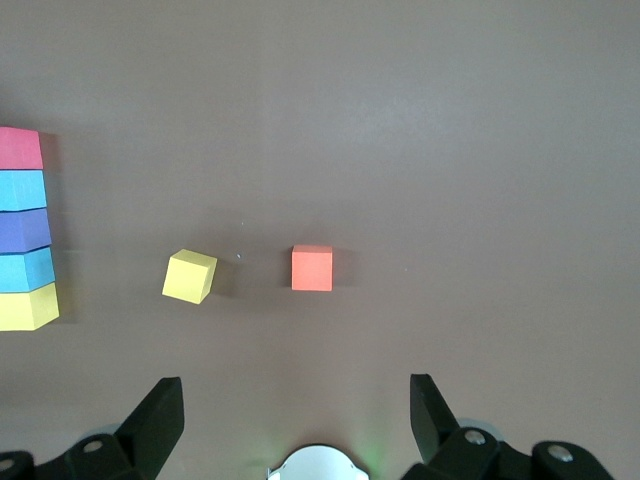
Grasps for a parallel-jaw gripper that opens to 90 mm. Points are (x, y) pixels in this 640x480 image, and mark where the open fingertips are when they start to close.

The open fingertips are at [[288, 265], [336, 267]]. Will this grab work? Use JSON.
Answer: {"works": true}

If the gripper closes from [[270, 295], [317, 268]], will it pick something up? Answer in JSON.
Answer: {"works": false, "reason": "finger_hits_object"}

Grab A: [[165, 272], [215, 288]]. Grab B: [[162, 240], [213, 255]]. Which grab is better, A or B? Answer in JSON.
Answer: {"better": "A", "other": "slips"}

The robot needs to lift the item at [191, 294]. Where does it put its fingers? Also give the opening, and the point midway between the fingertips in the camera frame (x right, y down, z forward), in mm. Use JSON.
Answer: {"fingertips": [[164, 269], [217, 284]], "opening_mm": 89, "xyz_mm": [-212, 57, 624]}

